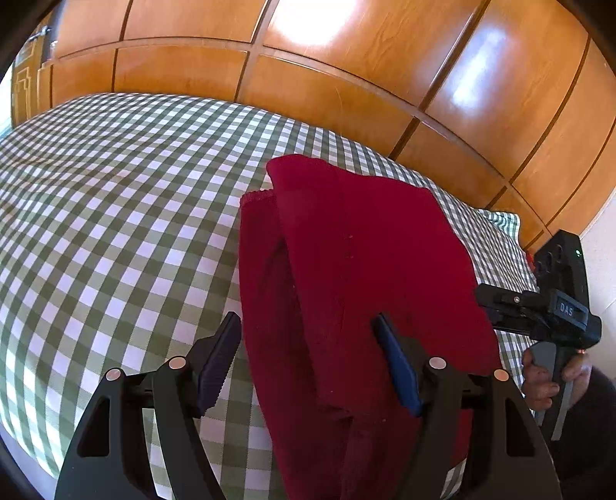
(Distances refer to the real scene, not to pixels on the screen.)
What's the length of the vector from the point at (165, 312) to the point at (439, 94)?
~0.615 meters
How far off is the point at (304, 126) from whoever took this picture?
Somewhere near 0.411 meters.
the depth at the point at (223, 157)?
It's about 0.271 meters away.
